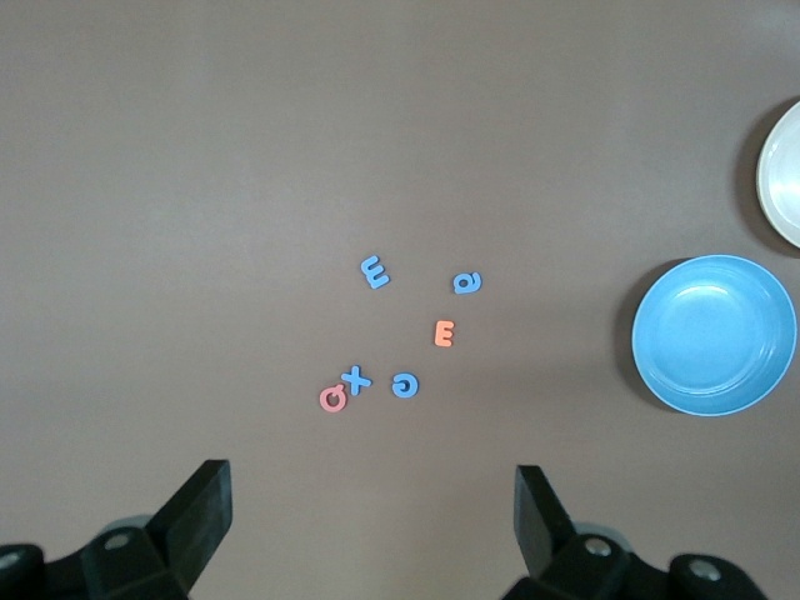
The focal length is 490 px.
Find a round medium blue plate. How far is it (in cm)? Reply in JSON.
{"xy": [715, 324], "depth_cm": 59.7}
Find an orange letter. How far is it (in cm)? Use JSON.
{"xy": [443, 336], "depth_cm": 60.4}
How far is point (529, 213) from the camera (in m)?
0.595
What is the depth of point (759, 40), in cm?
57.2
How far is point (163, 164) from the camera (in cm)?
59.7
